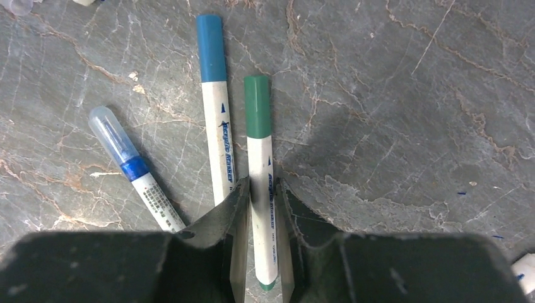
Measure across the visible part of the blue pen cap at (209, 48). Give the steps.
Physical span ≈ 1.2 cm
Edge pixels: (198, 49), (222, 47)
Apparent span = √((222 - 198)² + (49 - 47)²) = 24 px
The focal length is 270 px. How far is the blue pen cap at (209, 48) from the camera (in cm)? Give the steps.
Depth = focal length · physical span / apparent span = 270 · 1.2 / 24 = 13.5 cm
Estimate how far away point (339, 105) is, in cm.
13.9
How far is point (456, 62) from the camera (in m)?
0.13
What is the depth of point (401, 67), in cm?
13.2
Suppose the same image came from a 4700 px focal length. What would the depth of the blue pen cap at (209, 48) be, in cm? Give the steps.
Depth = focal length · physical span / apparent span = 4700 · 1.2 / 24 = 235.0 cm
